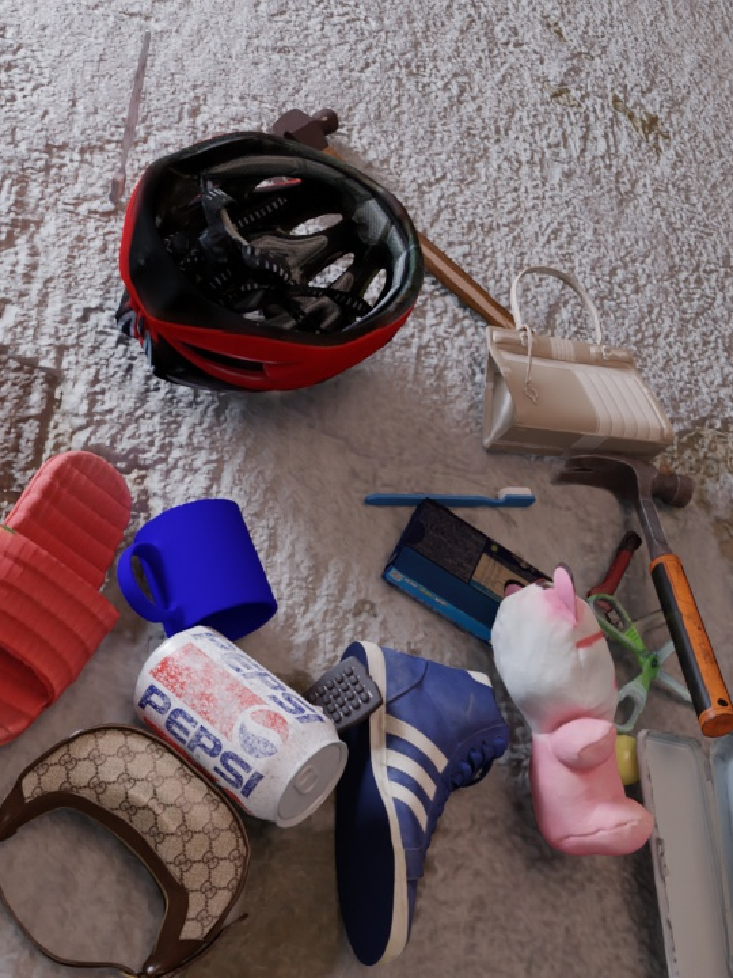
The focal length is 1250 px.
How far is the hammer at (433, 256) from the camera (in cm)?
121.1
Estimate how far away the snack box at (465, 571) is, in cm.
103.5
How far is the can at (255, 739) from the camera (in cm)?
82.6
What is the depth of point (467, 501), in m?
1.07
